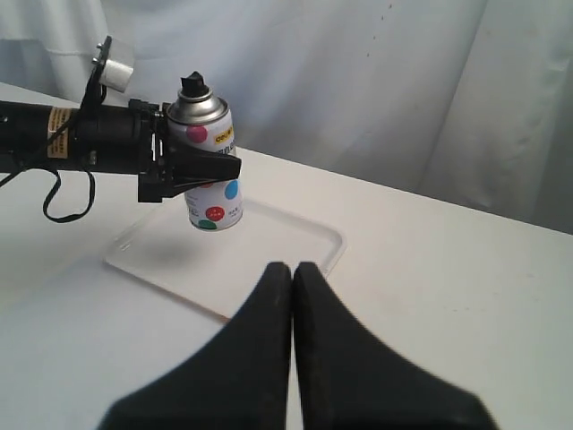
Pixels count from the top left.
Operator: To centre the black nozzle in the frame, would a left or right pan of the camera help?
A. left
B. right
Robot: A.
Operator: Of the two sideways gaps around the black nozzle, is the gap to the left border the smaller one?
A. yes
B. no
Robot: A.
